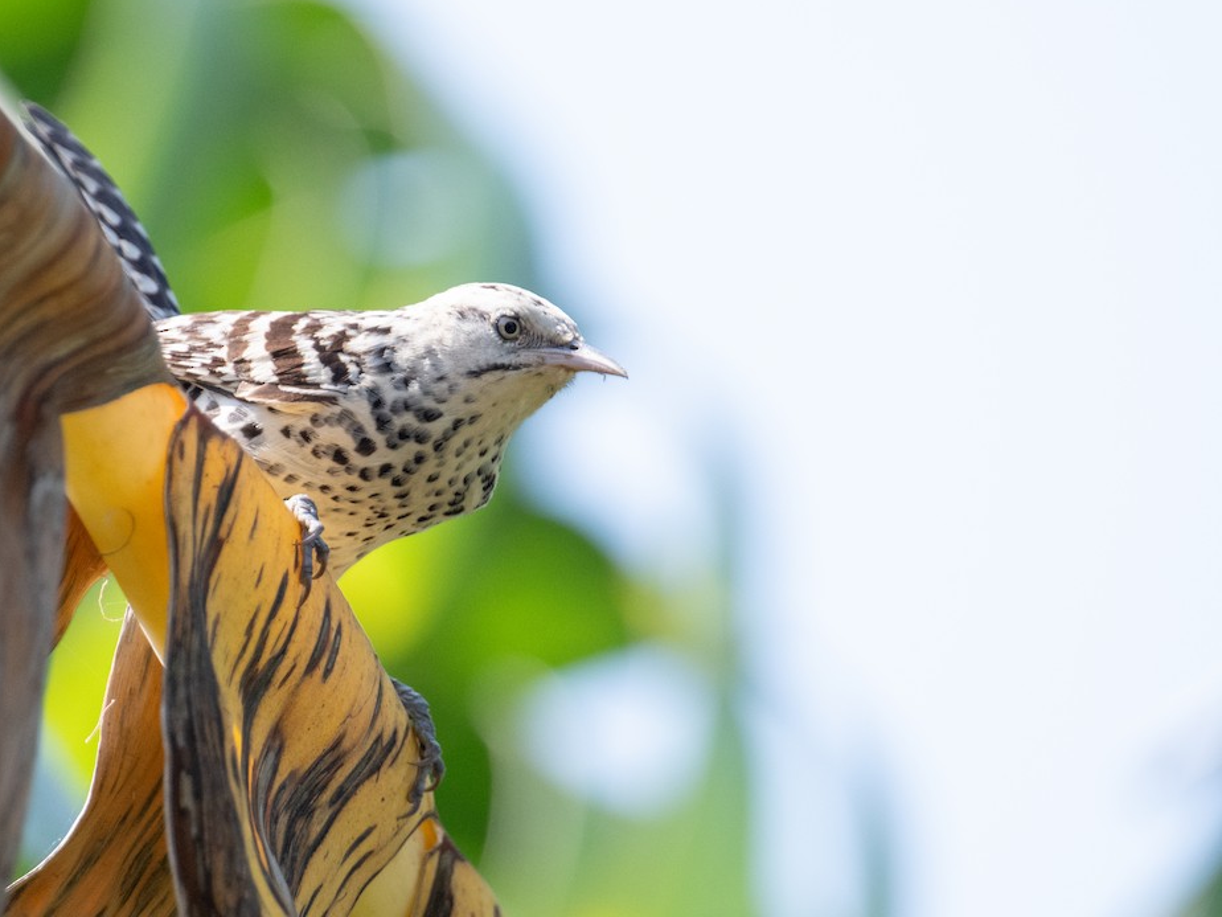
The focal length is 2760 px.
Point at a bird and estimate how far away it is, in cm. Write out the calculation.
Pixel: (351, 392)
Edge pixels: (23, 106), (493, 487)
Apparent size = √((493 − 23)² + (487 − 106)²) = 605 px
True size ≈ 11.5 cm
Depth = focal length × true size / apparent size = 2760 × 11.5 / 605 = 52.5 cm
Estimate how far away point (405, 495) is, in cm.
51.8
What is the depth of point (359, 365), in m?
0.52
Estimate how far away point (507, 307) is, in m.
0.54
